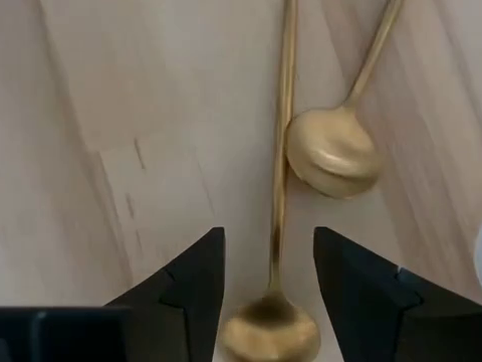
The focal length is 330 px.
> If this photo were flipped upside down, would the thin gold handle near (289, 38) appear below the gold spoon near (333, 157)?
yes
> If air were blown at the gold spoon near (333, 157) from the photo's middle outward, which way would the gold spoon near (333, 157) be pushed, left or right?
right
